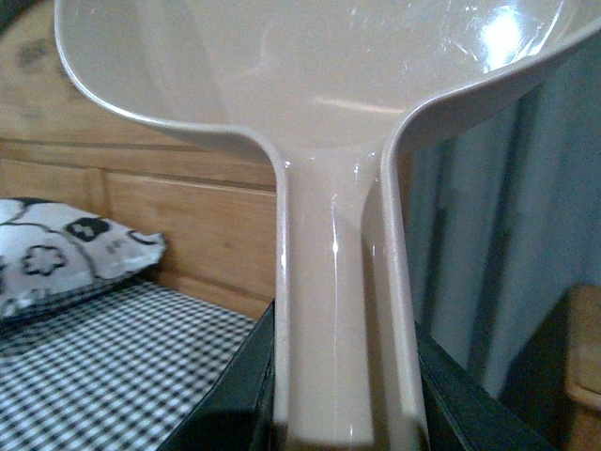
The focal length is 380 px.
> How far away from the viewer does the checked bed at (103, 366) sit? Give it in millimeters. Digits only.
534
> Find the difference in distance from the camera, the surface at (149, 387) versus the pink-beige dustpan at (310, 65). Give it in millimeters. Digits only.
310
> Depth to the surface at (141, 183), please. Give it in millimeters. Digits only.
794
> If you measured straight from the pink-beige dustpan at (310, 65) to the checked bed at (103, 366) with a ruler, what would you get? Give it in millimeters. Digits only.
529
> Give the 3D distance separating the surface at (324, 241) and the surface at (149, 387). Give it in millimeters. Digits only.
495
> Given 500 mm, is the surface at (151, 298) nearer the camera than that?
nope
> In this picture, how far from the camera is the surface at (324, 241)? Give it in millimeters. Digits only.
97
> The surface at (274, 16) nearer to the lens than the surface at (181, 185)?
yep
